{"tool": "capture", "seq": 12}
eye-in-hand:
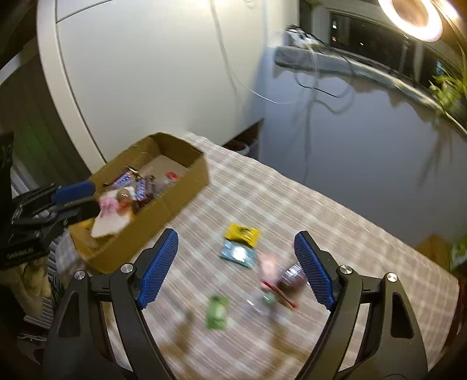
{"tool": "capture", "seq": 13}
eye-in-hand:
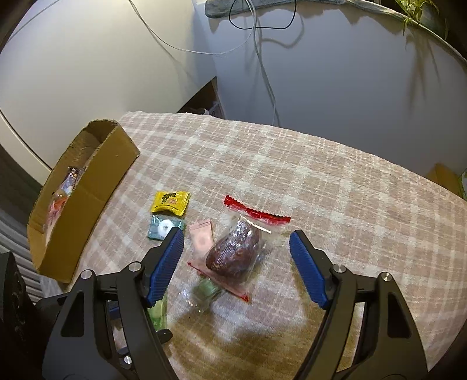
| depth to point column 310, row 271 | 7.6cm |
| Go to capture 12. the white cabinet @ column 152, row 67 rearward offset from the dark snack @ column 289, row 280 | 12.2cm |
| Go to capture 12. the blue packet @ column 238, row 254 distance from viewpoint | 22.8cm |
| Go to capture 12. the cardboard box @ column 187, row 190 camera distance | 27.7cm |
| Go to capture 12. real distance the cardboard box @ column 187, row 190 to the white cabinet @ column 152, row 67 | 28.2cm |
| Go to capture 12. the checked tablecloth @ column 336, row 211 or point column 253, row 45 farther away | point column 253, row 45 |
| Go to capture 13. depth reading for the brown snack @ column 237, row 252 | 11.9cm |
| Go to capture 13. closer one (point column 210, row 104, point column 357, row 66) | point column 357, row 66 |
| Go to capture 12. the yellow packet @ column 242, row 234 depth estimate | 24.2cm |
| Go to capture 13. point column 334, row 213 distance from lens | 14.6cm |
